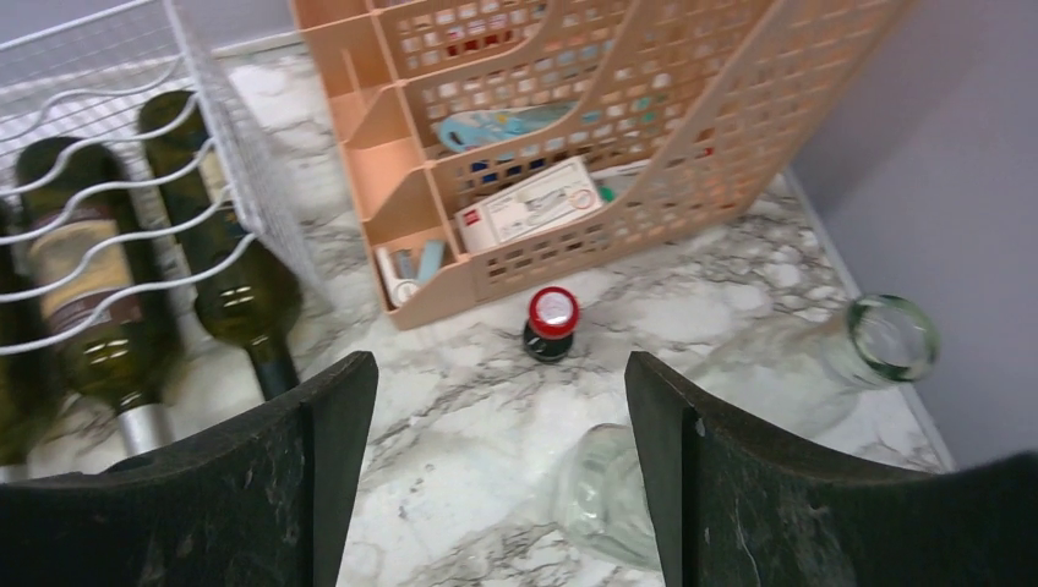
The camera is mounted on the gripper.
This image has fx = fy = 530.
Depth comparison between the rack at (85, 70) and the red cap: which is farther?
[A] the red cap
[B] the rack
[B] the rack
